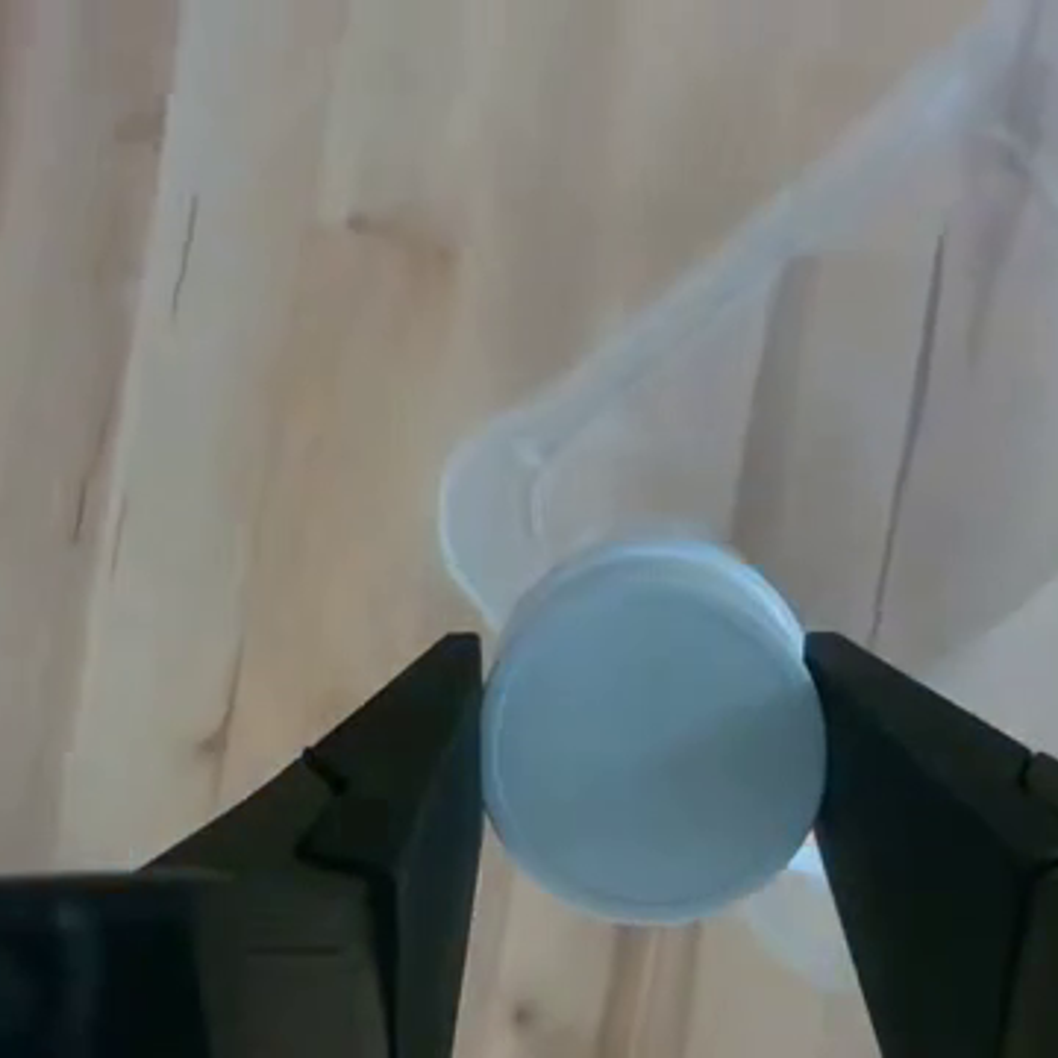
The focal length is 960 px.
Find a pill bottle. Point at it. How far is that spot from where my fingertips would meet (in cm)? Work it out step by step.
Where the fingertips would meet: pixel (664, 694), depth ≈ 10.9 cm
Pill bottle: pixel (653, 730), depth ≈ 9.4 cm
Ahead = object depth - fingertip depth = 9.4 - 10.9 = -1.5 cm
Right of the fingertips ≈ -0.2 cm
Down from the fingertips ≈ 0.1 cm
Total distance = sqrt(ahead^2 + right^2 + down^2) = sqrt((-1.5)^2 + (-0.2)^2 + 0.1^2) = 1.5 cm
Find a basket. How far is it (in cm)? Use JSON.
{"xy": [1018, 442], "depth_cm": 26.7}
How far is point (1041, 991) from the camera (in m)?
0.061
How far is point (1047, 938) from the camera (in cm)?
6.0
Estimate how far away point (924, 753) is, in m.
0.076
